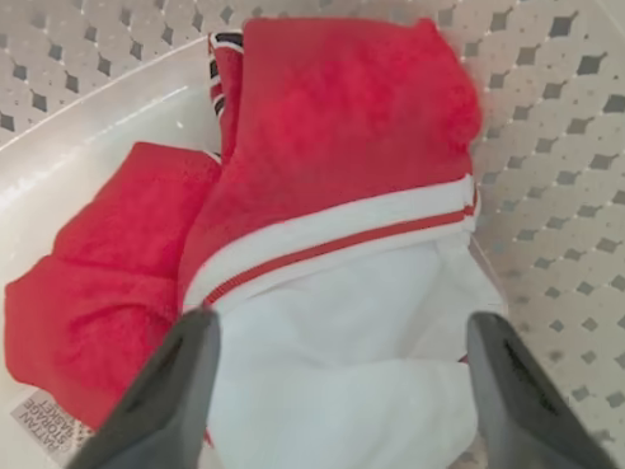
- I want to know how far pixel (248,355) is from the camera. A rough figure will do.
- 17 centimeters.
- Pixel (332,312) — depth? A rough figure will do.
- 18 centimeters.
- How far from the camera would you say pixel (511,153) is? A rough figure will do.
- 21 centimeters.
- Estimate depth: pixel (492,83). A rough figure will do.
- 20 centimeters.
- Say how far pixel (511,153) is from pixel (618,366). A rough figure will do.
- 8 centimeters.
